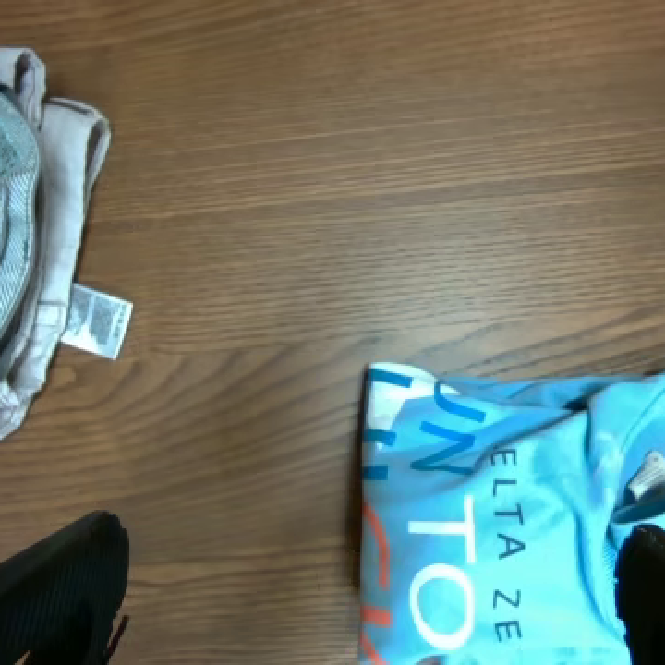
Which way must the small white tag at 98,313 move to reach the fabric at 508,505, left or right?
Right.
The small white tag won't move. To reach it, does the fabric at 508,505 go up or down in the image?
Up.
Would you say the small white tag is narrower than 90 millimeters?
Yes.
